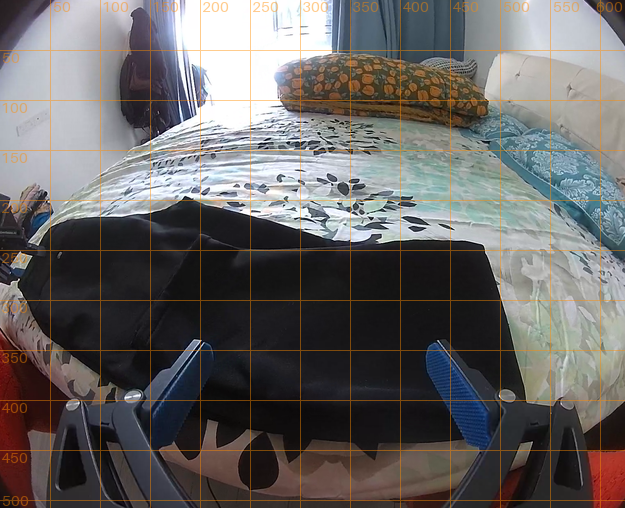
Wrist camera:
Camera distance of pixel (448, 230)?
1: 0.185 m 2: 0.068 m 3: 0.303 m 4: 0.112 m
3
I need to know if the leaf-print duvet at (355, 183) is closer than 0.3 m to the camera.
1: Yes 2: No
2
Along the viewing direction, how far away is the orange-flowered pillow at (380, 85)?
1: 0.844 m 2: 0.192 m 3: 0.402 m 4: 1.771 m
1
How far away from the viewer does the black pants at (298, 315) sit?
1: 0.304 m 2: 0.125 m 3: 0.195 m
3
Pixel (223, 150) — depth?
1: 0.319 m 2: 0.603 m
2
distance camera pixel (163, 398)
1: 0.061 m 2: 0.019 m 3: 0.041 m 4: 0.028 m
1
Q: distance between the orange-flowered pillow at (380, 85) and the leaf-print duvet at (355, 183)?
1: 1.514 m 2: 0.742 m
2
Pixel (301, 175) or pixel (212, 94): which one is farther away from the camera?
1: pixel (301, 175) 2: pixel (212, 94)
2
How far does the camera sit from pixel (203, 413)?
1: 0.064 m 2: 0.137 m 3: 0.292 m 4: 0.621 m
2
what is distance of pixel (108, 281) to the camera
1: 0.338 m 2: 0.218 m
2
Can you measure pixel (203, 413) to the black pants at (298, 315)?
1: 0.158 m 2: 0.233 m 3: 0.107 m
3
